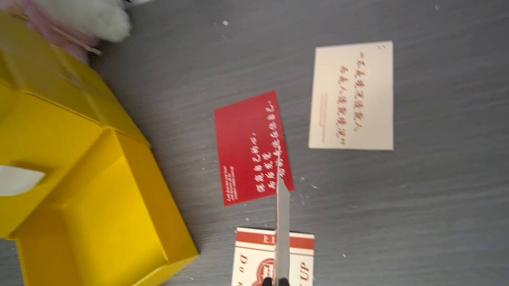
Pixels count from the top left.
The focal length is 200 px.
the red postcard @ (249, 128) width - 0.10 m
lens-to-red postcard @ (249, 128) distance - 0.29 m
